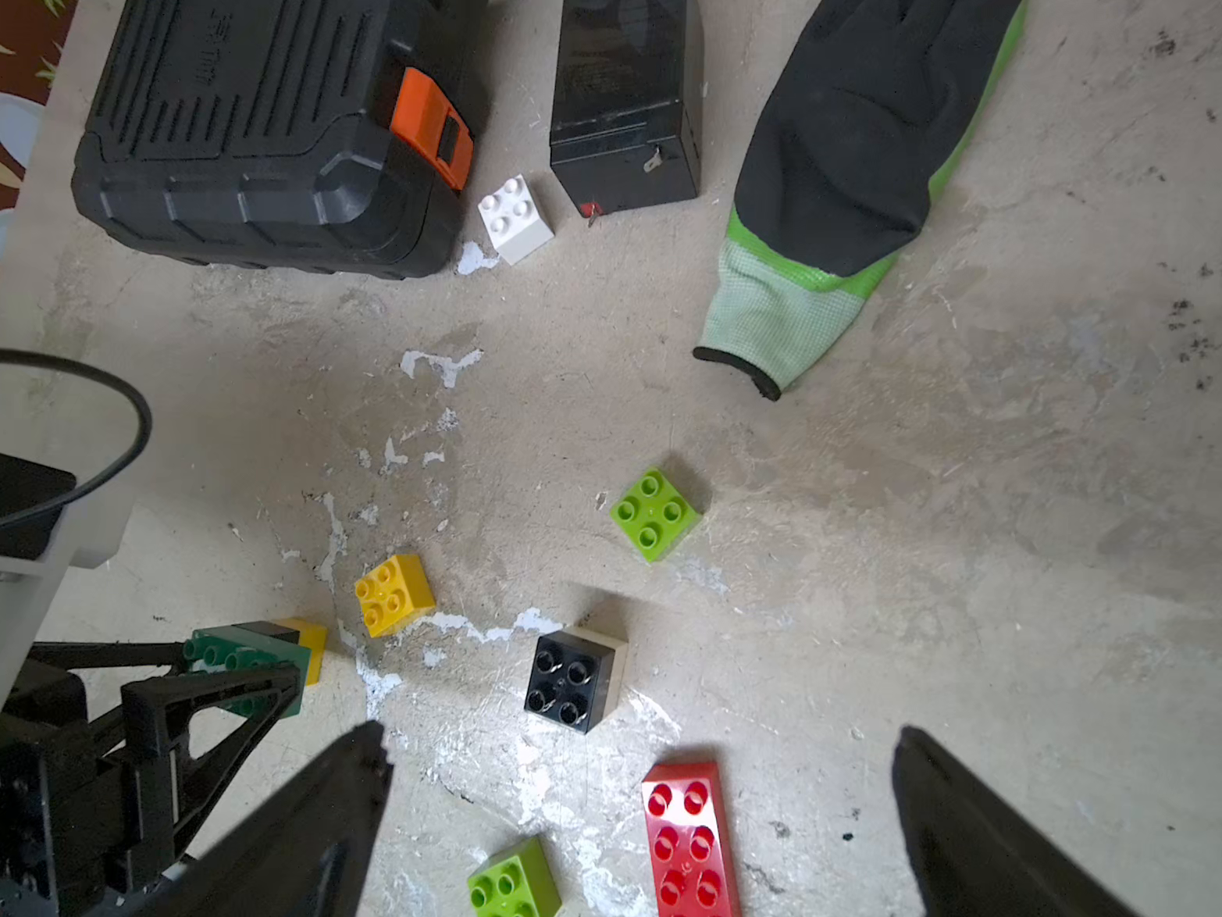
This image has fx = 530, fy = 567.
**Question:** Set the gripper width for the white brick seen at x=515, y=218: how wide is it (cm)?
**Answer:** ~3.2 cm

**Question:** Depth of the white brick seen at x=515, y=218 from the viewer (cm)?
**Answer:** ~30.3 cm

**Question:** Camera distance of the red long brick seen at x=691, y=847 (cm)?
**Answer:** ~22.2 cm

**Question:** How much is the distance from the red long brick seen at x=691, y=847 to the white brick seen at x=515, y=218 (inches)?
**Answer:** ~12.1 in

